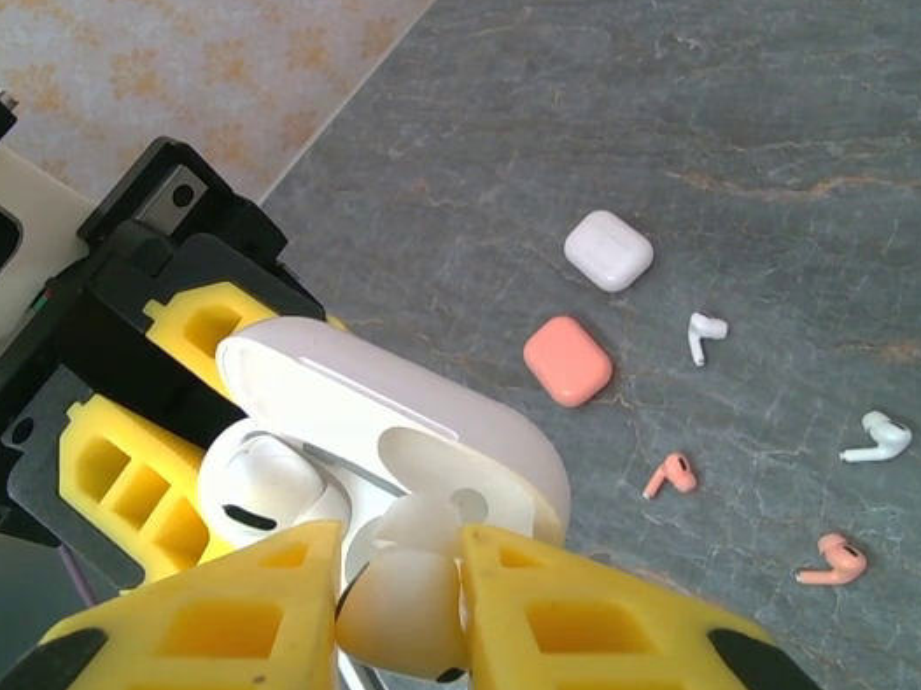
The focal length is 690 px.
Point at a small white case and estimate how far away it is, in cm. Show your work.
Location: (610, 251)
Opposite edges: (579, 225), (639, 277)
Size in the image = √((639 - 579)² + (277 - 225)²) = 79 px
Real size ≈ 5.6 cm
Depth = focal length × real size / size in the image = 690 × 5.6 / 79 = 48.9 cm
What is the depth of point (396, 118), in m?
0.679
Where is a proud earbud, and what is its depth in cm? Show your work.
Location: (846, 561)
Opposite edges: (831, 535), (831, 584)
Size in the image = 584 - 535 = 49 px
Real size ≈ 2.3 cm
Depth = focal length × real size / size in the image = 690 × 2.3 / 49 = 32.4 cm
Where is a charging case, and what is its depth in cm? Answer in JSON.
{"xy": [387, 426], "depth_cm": 10.9}
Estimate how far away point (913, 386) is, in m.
0.354
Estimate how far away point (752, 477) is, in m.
0.377
